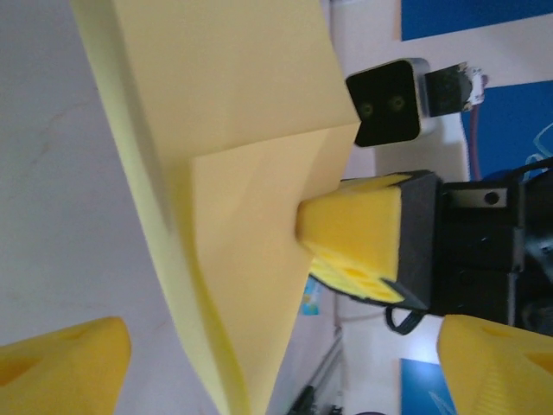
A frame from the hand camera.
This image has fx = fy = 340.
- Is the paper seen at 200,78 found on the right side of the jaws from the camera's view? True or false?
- False.
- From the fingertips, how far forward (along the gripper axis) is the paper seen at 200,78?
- 0.027 metres.
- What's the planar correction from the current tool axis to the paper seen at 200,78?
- Left: 0.022 metres / up: 0.064 metres.
